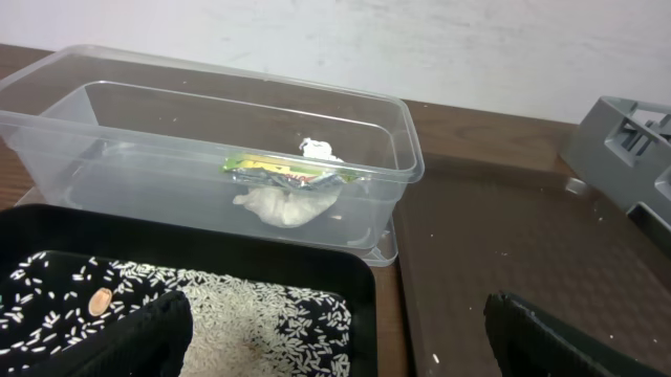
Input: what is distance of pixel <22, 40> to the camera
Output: 0.518 meters
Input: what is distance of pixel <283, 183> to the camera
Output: 0.258 meters
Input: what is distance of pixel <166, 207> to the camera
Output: 0.282 meters
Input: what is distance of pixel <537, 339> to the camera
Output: 0.069 meters
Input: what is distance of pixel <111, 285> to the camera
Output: 0.244 meters
